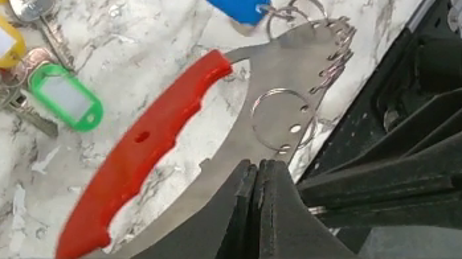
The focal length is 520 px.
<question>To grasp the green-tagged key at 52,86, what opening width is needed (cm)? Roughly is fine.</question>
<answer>Roughly 2 centimetres.</answer>
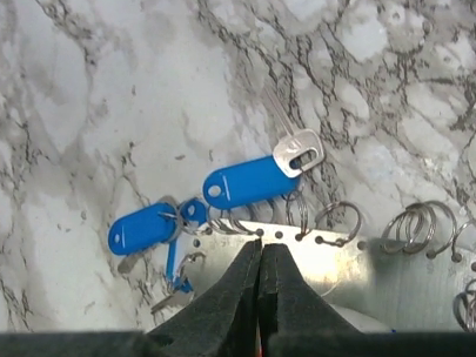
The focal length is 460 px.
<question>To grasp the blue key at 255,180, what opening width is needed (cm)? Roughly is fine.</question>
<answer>Roughly 2 centimetres.</answer>
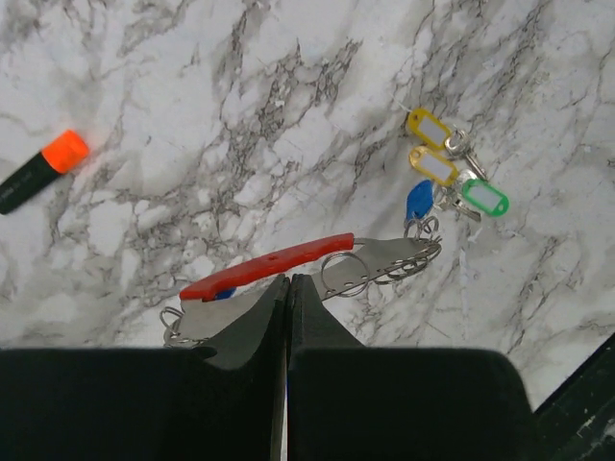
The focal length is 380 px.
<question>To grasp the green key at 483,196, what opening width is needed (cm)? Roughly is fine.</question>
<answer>Roughly 2 centimetres.</answer>
